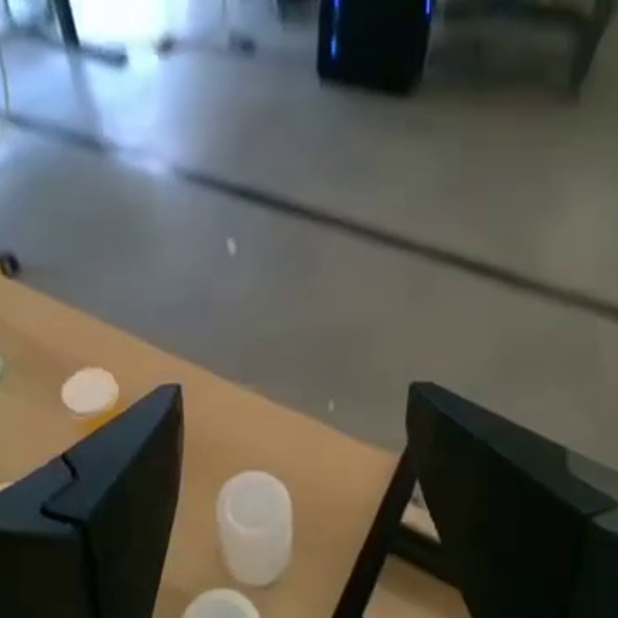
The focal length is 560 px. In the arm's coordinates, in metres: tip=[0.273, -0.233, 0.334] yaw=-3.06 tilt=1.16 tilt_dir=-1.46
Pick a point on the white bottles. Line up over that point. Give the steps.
White bottles: pixel (253, 522)
Where the gripper would land: below the picture
Gap right in the picture ≈ -0.018 m
Gap up in the picture ≈ 0.041 m
Picture right, in the arm's axes = (cos(yaw), sin(yaw)) = (cos(-3.06), sin(-3.06)) = (-0.997, -0.082)
Picture up, in the arm's axes = (-sin(yaw), cos(yaw)) = (0.082, -0.997)
Move = gap right * picture right + gap up * picture up = -0.018 * (-0.997, -0.082) + 0.041 * (0.082, -0.997) = (0.021, -0.039) m
Target = tip + move = (0.273, -0.233) + (0.021, -0.039) = (0.294, -0.272) m
Length of the move = sqrt(0.021^2 + (-0.039)^2) = 0.044 m
Lined up to begin with (within 0.02 m)? 0.044 >= 0.02, so no
